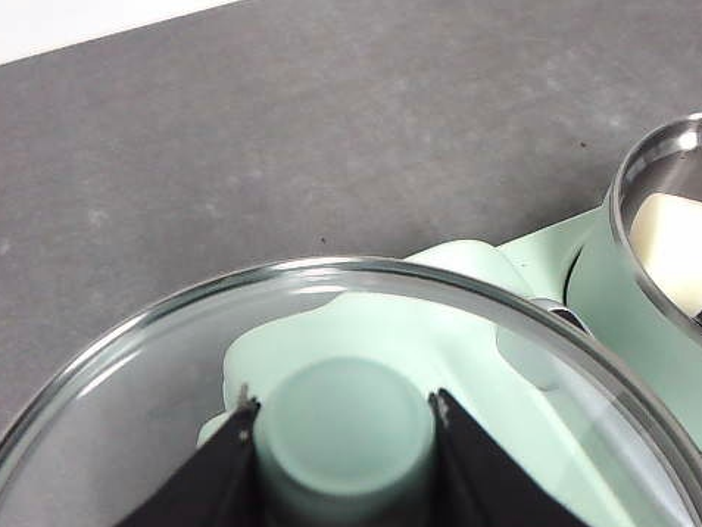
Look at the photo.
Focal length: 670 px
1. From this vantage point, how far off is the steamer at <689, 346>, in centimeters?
28.7 centimeters
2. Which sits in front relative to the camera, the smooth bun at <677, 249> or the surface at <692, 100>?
The smooth bun at <677, 249>
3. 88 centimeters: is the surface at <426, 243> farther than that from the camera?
No
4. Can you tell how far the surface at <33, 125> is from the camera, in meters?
0.532 meters
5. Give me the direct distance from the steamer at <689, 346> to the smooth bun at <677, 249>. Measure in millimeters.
54 millimeters
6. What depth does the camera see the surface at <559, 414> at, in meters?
0.309 meters
